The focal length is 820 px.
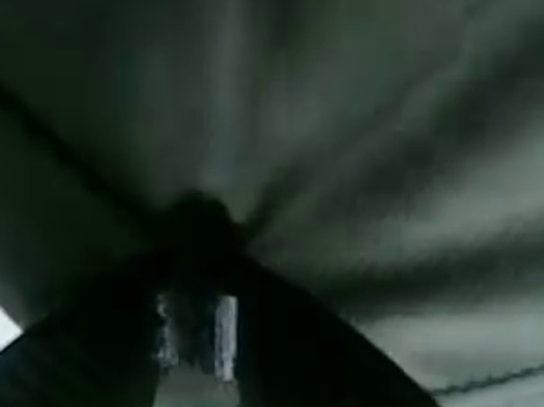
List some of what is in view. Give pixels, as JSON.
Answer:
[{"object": "dark shirt", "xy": [466, 4]}]

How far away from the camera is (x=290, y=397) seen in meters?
0.102

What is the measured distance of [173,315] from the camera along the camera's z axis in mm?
126

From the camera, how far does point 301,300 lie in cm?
12.1

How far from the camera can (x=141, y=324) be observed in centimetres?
11.6

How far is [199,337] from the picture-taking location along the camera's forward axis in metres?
0.130
